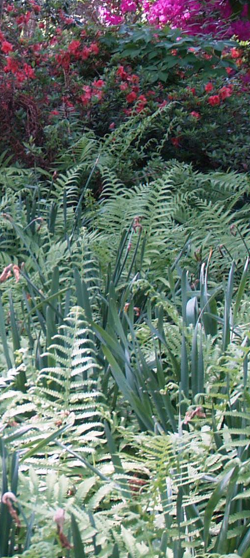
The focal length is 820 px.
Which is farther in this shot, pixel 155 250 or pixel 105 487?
pixel 155 250

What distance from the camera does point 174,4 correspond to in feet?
23.5

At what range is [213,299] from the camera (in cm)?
263

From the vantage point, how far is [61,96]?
4.75 meters

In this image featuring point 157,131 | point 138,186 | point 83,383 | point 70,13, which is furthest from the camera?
point 70,13

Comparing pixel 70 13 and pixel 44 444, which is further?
pixel 70 13

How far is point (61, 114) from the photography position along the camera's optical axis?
4731mm

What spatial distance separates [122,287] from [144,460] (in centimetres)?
107

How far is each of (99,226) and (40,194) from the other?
30.9 inches

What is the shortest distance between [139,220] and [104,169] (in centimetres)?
113

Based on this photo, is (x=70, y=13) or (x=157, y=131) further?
(x=70, y=13)

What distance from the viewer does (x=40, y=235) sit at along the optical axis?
340 centimetres

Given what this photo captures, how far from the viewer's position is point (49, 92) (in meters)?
4.81

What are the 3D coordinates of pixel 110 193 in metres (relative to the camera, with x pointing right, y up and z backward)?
(-0.07, 0.42, -4.02)

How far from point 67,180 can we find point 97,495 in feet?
7.92

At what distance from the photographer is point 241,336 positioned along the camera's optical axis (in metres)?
2.35

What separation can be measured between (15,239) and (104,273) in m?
0.59

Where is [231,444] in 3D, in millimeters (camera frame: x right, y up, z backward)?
(210, -326, -1612)

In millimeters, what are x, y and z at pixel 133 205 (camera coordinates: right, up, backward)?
(37, 315, -3556)

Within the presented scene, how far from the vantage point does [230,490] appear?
1.54m

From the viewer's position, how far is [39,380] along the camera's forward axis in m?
2.06

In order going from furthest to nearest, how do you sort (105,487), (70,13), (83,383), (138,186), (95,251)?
1. (70,13)
2. (138,186)
3. (95,251)
4. (83,383)
5. (105,487)

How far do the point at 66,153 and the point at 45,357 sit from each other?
92.3 inches
